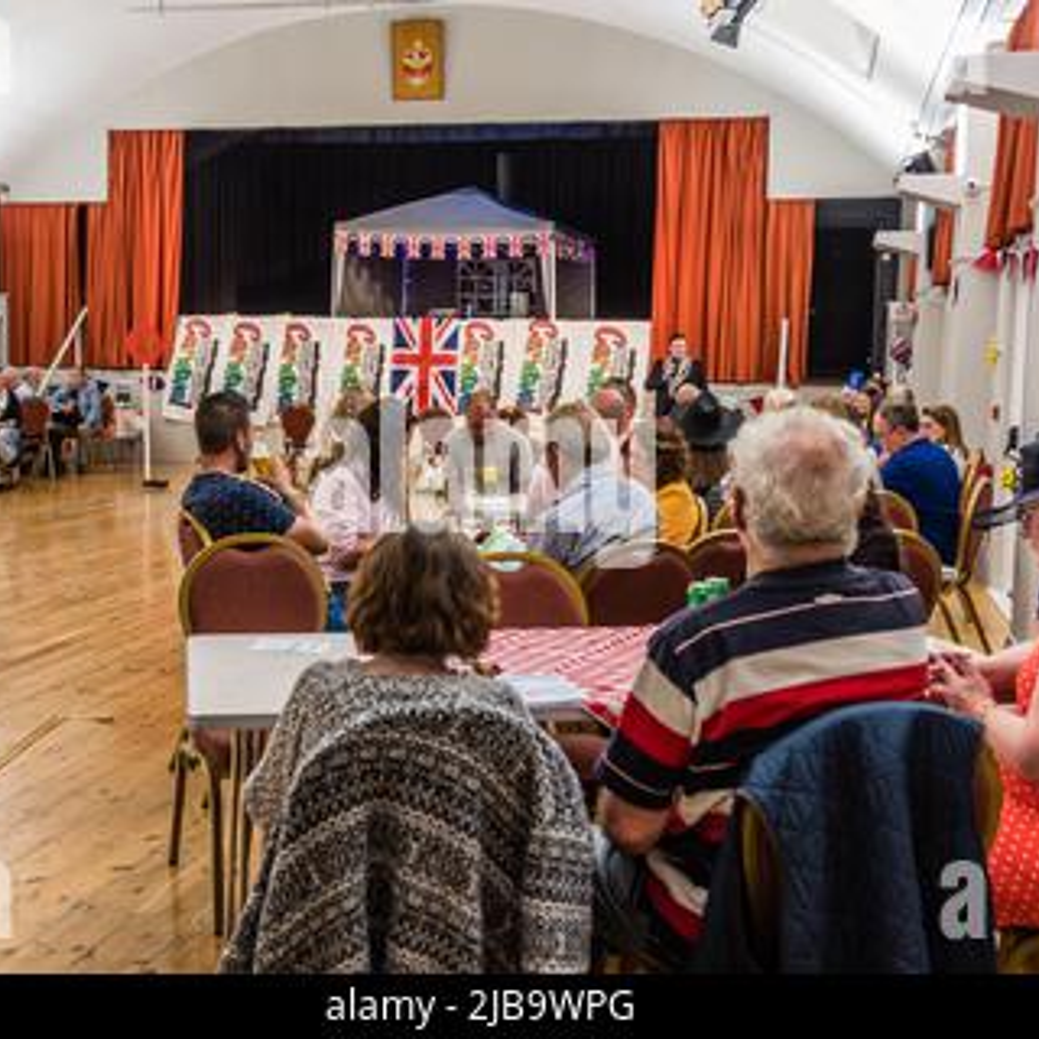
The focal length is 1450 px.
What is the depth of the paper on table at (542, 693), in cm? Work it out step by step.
Edges: (498, 679), (586, 698)
Physical size ≈ 16.2 cm
Apparent size = √((586 − 498)² + (698 − 679)²) = 90 px
Depth = focal length × physical size / apparent size = 1450 × 16.2 / 90 = 261.0 cm
